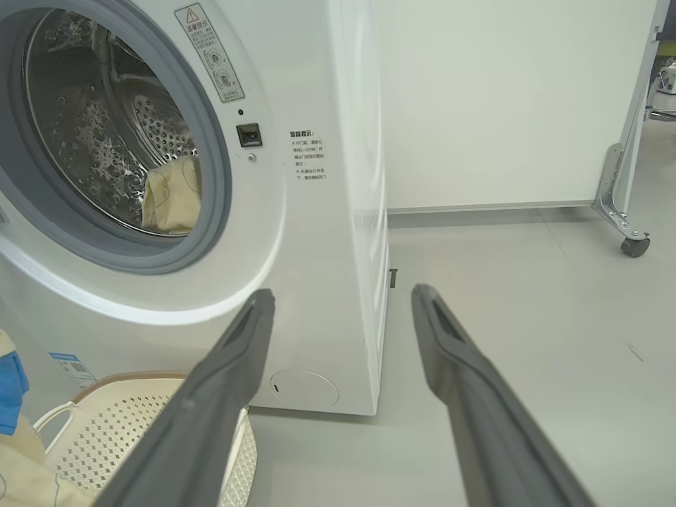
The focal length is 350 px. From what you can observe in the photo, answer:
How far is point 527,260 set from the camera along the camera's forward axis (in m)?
0.869

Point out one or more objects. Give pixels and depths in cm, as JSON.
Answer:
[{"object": "plain white partition panel", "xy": [493, 106], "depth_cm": 81.2}, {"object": "black castor", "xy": [634, 246], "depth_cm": 81.3}]

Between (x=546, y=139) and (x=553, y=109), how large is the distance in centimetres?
7.1

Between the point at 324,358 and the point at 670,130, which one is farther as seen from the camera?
the point at 670,130

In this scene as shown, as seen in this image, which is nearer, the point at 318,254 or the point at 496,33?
the point at 318,254

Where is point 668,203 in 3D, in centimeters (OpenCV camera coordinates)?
(99.7, -15.2, 99.0)

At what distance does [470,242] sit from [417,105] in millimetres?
395

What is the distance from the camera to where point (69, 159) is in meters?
0.521

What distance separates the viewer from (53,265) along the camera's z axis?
50.7cm

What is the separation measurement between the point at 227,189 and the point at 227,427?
34.6 centimetres

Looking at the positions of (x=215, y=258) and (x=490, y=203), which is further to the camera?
(x=490, y=203)

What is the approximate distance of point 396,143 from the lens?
2.908 ft

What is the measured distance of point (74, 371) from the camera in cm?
64.1

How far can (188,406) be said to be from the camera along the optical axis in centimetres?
6.7

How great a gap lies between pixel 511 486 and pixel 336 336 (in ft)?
1.350

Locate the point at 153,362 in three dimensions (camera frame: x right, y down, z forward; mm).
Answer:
(-304, 179, 569)

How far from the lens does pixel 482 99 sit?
0.806m

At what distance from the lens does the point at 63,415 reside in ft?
1.676
